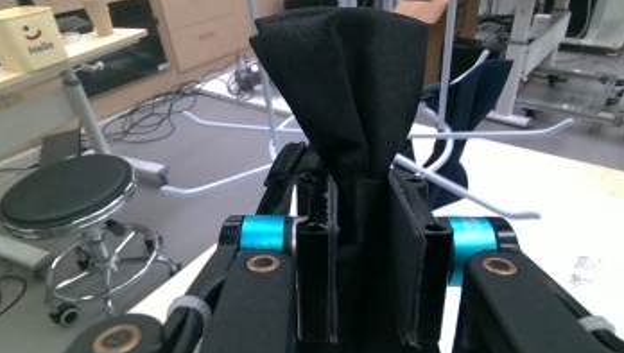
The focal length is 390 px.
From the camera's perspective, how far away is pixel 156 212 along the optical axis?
1.60 metres

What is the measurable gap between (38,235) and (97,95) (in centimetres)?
170.8

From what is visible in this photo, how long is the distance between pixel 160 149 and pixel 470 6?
1.87m

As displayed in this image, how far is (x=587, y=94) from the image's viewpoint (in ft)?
7.15

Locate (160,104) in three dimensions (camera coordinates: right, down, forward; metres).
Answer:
(-0.971, -0.459, 2.528)

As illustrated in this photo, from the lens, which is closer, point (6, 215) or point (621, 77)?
point (6, 215)

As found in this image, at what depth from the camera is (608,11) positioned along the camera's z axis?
3178mm

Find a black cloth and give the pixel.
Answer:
(363, 104)

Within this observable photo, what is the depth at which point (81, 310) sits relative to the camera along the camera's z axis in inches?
45.77

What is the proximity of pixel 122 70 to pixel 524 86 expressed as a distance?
2.46 meters

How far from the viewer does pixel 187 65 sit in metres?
2.72

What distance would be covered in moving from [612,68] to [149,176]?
9.465 ft

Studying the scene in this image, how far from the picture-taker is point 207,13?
2695 millimetres

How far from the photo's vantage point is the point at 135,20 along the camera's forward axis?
2385mm

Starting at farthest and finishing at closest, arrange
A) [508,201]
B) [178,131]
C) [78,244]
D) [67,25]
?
[178,131] > [67,25] > [78,244] > [508,201]

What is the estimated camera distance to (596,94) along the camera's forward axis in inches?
85.49

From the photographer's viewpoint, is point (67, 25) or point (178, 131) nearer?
point (67, 25)

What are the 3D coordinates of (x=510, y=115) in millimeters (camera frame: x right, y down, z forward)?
(1036, -318, 2009)
